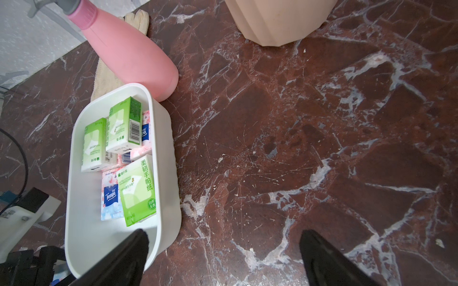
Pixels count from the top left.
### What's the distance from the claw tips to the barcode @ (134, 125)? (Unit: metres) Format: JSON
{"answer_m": 0.221}

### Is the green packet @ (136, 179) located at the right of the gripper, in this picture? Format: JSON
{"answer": false}

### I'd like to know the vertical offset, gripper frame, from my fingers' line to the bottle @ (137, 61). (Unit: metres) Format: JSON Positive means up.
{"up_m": 0.084}

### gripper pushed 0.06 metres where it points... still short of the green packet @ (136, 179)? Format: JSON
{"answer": true}

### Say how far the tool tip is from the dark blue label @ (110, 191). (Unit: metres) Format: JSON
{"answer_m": 0.251}

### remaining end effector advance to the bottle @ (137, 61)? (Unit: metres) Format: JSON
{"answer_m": 0.198}

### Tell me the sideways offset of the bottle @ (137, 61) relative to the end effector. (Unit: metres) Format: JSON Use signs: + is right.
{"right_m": -0.129}

